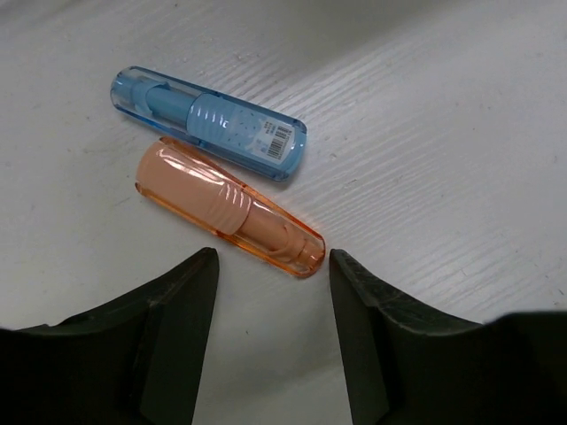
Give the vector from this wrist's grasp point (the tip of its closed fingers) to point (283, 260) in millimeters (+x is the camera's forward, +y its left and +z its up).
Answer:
(-3, -5, -2)

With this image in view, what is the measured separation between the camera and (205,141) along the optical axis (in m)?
0.14

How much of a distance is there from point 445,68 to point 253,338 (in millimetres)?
148

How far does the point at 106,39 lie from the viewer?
15.3 centimetres

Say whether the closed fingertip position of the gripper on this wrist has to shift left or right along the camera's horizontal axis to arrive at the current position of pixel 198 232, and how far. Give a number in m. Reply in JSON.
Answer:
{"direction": "left", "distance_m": 0.032}

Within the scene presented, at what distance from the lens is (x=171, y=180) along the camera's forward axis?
0.465ft

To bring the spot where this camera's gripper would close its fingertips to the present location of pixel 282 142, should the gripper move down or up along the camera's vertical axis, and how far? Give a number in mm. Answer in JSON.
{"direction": "up", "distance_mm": 46}

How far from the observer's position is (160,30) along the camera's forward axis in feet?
0.50

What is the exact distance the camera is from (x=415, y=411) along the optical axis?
0.06 meters

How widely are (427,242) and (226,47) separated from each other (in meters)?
0.12

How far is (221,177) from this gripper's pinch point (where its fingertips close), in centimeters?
3.9

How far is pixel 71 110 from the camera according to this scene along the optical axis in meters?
0.15

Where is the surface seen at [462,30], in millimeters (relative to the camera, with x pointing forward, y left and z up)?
(155, -80, 85)

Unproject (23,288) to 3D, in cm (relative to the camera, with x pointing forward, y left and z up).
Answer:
(15.0, 11.5, -3.1)

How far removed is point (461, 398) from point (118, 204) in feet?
0.48

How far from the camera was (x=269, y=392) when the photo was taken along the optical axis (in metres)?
0.15

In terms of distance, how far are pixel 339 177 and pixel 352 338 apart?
0.07m

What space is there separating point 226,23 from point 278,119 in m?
0.05

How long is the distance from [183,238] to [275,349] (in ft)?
0.21

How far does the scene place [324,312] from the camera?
0.501ft

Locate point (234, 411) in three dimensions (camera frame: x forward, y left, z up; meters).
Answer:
(0.152, 0.023, -0.085)

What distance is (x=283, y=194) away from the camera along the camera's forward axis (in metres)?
0.15
